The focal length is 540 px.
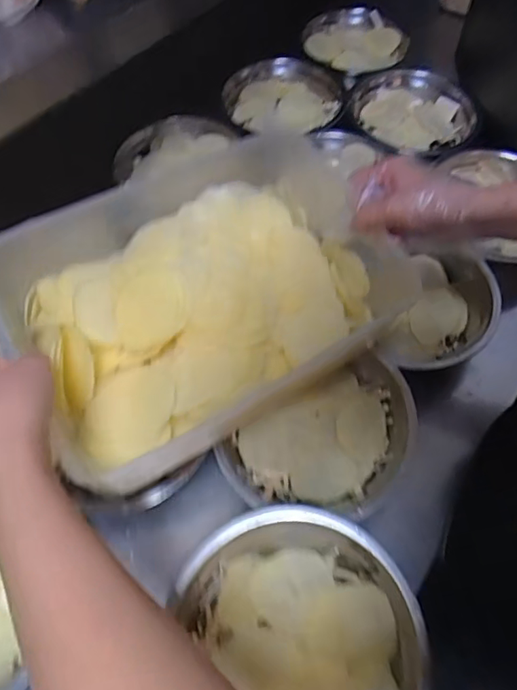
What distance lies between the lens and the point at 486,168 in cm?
68.2

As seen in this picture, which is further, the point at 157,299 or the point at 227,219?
the point at 227,219

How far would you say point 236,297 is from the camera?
0.47 meters

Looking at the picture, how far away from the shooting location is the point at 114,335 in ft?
1.50

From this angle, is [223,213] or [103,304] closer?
[103,304]

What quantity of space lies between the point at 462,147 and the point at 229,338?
0.48 metres

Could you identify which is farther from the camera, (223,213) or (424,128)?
(424,128)

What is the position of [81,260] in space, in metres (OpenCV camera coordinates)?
(-0.160, -0.079, 0.490)

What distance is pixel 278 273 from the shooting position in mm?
501

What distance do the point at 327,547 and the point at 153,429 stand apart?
184 millimetres

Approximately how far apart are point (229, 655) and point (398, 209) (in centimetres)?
36.5

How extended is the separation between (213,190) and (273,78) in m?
0.41

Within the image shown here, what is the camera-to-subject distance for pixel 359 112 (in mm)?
777

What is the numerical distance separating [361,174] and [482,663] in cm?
44.4

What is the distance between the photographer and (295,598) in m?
0.44

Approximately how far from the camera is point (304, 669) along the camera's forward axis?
42.2cm

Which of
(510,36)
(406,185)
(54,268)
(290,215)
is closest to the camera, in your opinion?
(406,185)

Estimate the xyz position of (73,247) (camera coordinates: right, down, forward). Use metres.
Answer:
(-0.162, -0.087, 0.476)

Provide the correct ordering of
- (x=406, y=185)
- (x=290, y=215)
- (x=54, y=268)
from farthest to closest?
(x=290, y=215)
(x=54, y=268)
(x=406, y=185)

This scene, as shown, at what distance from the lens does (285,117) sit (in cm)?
77.8

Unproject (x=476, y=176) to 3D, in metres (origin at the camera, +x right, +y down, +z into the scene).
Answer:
(0.294, -0.228, 0.694)

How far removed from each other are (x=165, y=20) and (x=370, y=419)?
459 mm

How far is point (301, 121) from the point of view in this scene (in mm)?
780
